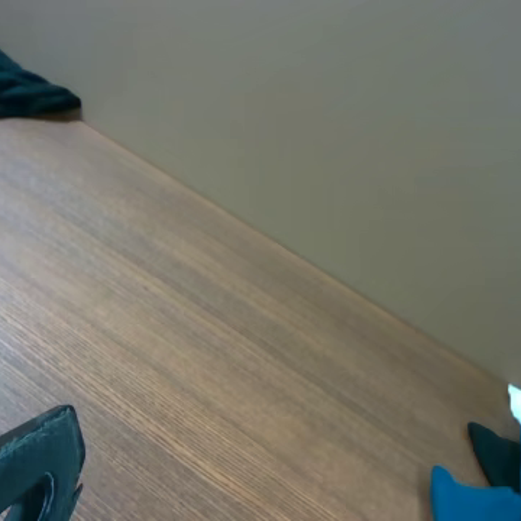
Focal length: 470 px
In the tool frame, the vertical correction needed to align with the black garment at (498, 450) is 11.4 inches down.
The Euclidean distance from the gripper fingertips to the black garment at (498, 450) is 17.0 inches.
